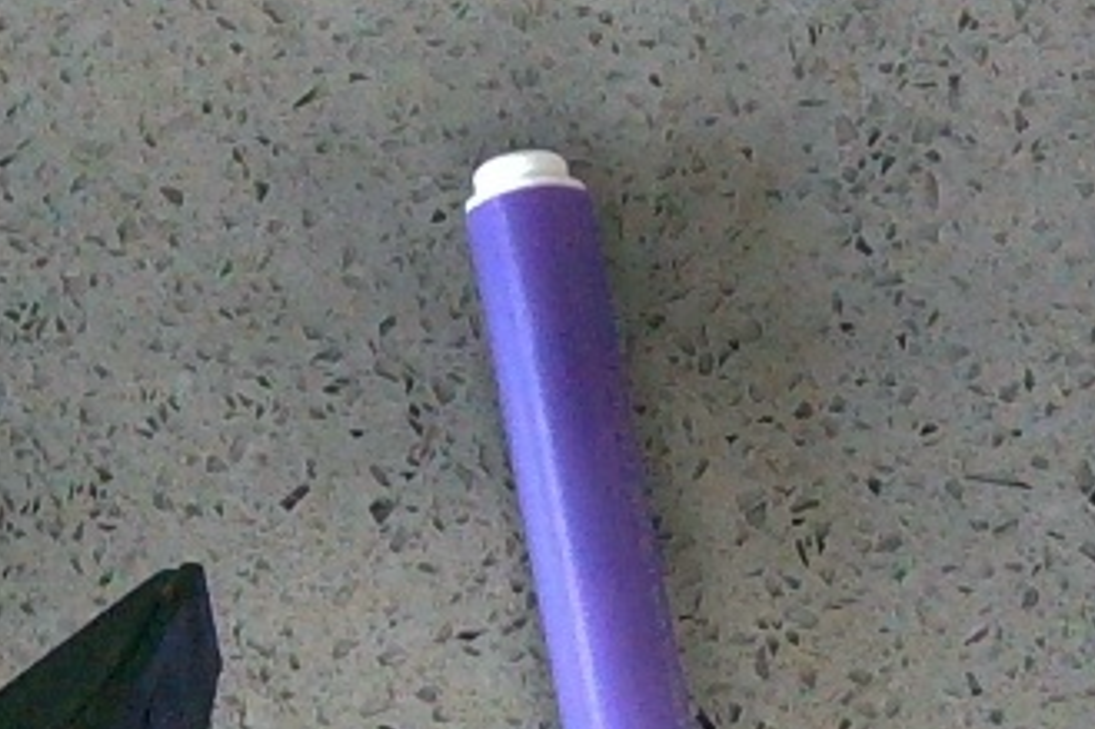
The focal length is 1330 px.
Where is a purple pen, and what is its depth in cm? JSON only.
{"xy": [604, 630], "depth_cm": 15.3}
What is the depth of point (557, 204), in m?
0.160
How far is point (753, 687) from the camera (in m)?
0.164
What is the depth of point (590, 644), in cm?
15.3
